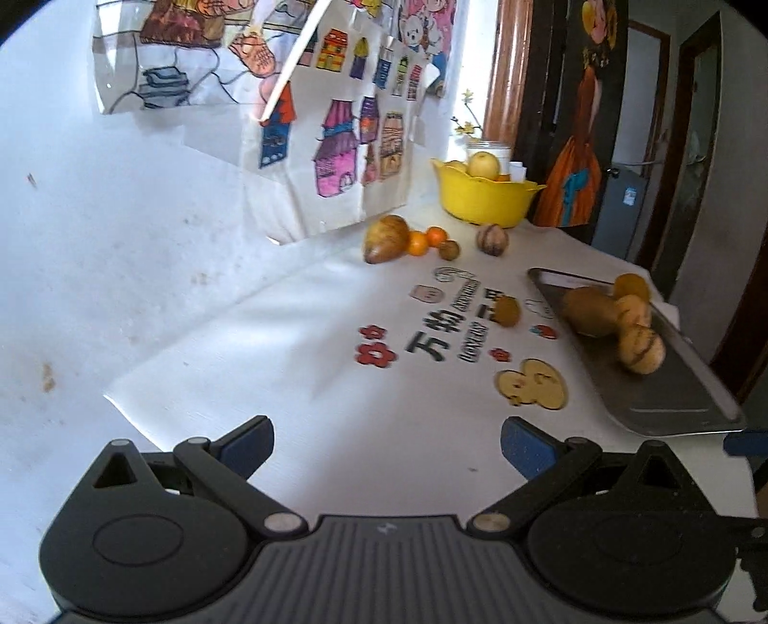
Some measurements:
the striped fruit located at [491, 239] width estimate:
4.9 cm
the small brown fruit located at [507, 311]/the large brown fruit located at [386, 232] farther from lens:
the large brown fruit
greater camera distance (the yellow bowl, the grey metal tray):
the yellow bowl
